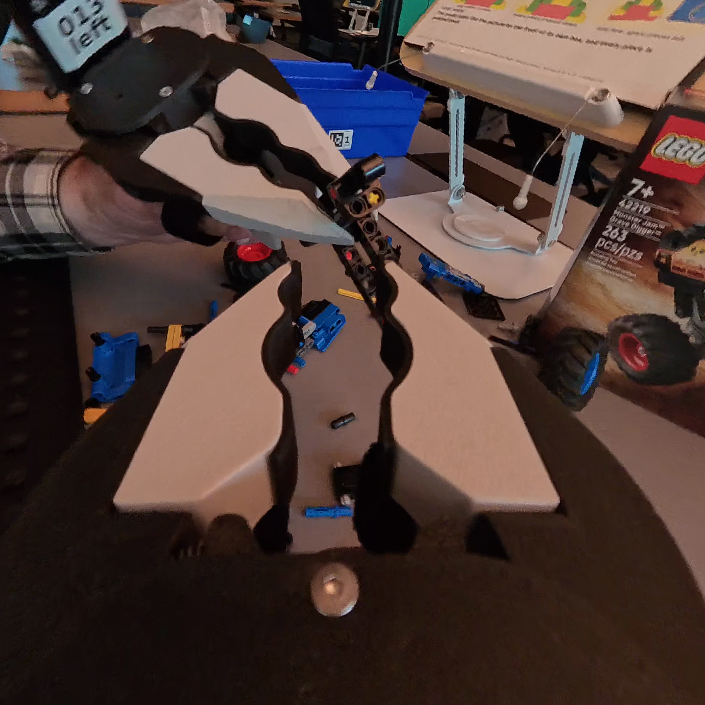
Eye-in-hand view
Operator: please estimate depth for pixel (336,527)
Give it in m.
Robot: The depth is 0.23 m.
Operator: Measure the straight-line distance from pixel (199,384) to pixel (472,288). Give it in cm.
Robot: Best guess: 34 cm.
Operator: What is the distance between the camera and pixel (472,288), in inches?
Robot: Roughly 15 in.
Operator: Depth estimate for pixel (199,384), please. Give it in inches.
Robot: I'd say 3 in.
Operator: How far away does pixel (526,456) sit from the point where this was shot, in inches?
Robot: About 3 in from the camera.
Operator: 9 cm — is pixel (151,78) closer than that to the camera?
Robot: nope
